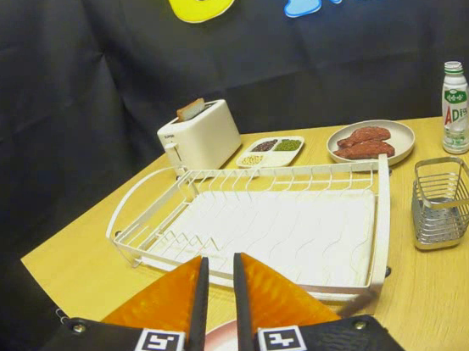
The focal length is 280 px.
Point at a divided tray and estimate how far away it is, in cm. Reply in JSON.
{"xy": [270, 151], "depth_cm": 69.6}
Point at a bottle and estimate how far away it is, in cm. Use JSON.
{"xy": [456, 108], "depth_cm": 36.4}
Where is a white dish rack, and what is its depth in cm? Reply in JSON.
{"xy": [265, 225], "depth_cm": 42.5}
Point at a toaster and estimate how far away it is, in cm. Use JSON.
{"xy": [198, 135], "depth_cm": 66.1}
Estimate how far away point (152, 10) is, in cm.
88.4
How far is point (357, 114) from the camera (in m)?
0.726
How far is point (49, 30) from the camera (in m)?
0.844
